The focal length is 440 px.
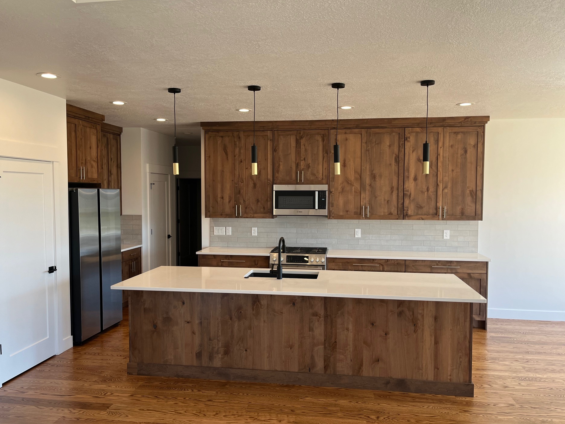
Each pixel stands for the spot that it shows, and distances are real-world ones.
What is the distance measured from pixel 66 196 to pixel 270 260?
2.41 meters

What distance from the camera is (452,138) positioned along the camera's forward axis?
543cm

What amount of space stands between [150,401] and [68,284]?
1748 millimetres

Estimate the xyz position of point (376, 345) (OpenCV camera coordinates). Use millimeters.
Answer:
(756, 1072, 3522)

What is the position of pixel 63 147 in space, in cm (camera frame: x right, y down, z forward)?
(-217, -64, 431)

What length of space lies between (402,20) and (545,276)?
4.56 meters

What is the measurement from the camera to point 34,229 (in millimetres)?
3906

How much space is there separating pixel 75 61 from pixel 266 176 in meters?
3.02

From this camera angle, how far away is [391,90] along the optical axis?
391cm

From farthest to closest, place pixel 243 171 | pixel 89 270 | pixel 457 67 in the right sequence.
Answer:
pixel 243 171
pixel 89 270
pixel 457 67

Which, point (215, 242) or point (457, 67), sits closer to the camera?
point (457, 67)

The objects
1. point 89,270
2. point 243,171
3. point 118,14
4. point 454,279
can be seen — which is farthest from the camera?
point 243,171

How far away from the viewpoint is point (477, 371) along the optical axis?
390 centimetres

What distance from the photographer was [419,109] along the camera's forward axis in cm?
481

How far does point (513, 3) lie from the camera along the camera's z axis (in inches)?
83.5

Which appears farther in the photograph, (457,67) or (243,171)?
(243,171)

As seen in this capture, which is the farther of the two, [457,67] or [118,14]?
[457,67]

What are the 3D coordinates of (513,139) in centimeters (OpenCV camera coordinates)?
(288, -90, 552)

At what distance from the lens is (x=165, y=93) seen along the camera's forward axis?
4.04 meters

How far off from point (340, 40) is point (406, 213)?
334 centimetres

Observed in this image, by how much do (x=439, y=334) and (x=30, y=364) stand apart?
11.6 feet

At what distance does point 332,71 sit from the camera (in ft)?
10.7

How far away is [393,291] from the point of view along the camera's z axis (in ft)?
10.9
